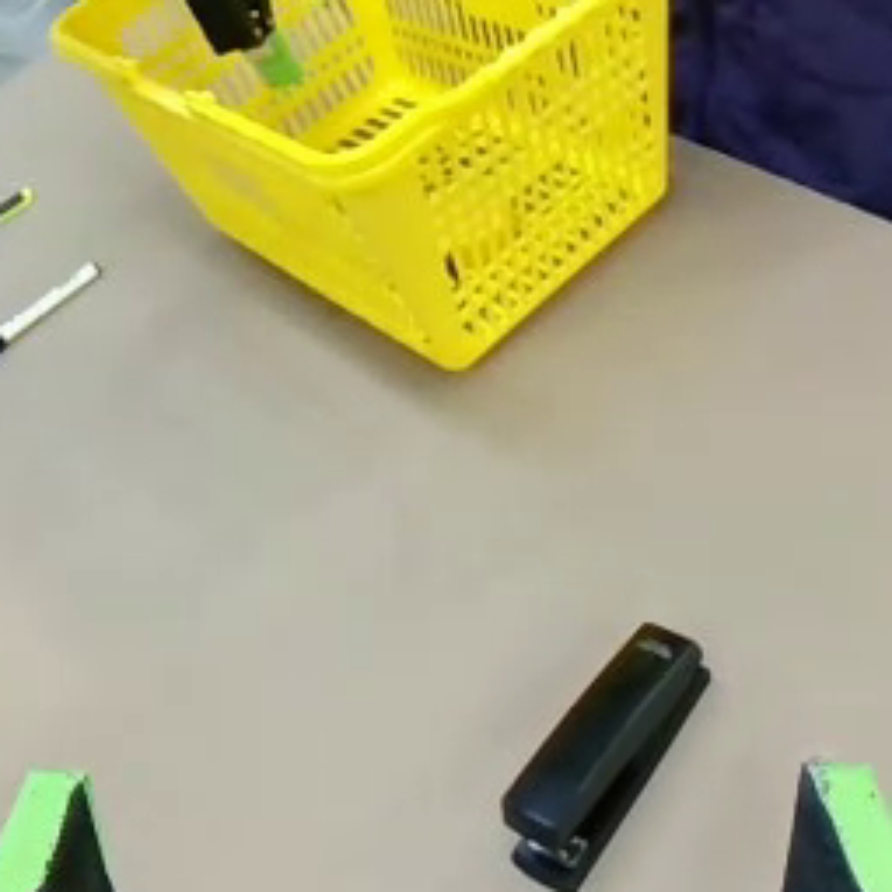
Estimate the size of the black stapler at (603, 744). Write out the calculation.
Actual size ≈ 11.8 cm
Edge pixels: (525, 869), (672, 635)
Apparent size = √((672 − 525)² + (869 − 635)²) = 276 px
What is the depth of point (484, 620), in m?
0.61
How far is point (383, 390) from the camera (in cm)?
74.2
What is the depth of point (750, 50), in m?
0.78
